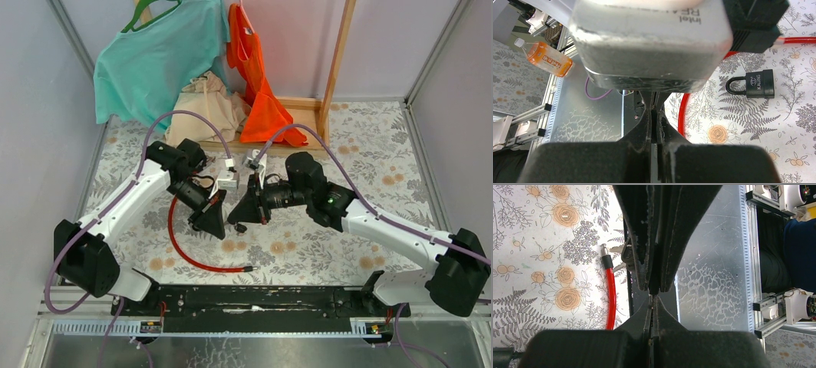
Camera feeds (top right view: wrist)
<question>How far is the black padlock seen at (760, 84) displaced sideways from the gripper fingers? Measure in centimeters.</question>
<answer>I'd say 20.3 centimeters to the right.</answer>
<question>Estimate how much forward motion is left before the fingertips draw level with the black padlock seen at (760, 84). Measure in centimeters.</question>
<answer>About 13.7 centimeters, forward only.</answer>
